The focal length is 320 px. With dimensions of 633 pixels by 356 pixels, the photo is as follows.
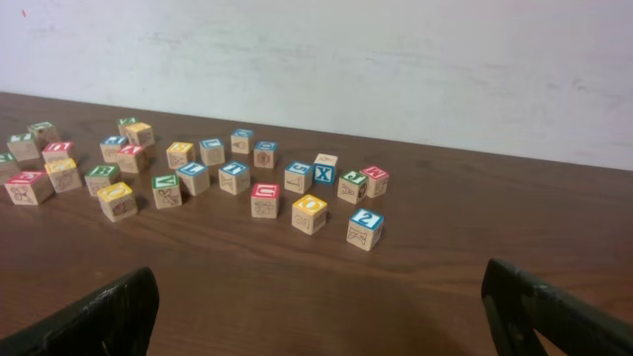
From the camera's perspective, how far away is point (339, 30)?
53.5cm

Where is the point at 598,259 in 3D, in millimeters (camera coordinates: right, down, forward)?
(325, 95, 362)

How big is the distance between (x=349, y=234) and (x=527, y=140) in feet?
1.393

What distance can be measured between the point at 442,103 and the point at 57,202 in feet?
1.941

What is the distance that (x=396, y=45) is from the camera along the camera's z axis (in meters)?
0.532

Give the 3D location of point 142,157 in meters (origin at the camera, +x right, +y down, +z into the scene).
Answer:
(-0.246, -0.027, 0.462)

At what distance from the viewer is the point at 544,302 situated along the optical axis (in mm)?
70

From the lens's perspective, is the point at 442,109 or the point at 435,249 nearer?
the point at 435,249

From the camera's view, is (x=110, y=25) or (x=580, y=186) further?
(x=110, y=25)

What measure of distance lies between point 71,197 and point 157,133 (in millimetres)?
209

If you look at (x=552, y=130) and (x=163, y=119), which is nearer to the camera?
(x=552, y=130)

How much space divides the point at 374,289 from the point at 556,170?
0.450 metres

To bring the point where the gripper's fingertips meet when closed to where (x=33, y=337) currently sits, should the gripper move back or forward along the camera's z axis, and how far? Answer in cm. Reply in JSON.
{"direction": "back", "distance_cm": 3.6}

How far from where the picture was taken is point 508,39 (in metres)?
0.499

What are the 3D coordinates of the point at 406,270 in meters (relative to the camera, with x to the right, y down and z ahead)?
(0.096, 0.097, 0.330)

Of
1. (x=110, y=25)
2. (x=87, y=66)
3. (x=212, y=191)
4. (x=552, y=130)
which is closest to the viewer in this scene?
(x=212, y=191)

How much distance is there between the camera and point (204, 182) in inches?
16.77

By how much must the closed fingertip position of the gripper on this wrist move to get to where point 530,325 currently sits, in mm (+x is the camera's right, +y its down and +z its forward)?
(52, 1, -19)

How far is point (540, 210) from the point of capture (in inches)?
17.36

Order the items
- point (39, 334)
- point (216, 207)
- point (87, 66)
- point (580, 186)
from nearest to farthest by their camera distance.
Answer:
point (39, 334) → point (216, 207) → point (580, 186) → point (87, 66)

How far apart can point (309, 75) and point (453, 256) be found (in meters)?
0.391

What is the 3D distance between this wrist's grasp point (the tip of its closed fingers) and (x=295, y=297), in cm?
21.3

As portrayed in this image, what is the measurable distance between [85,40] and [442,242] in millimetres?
733

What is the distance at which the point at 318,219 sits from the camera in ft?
1.207

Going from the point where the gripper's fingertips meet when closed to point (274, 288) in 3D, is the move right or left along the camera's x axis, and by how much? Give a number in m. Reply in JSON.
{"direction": "left", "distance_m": 0.036}

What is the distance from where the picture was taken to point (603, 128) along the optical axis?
53.8 centimetres

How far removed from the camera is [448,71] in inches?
21.16
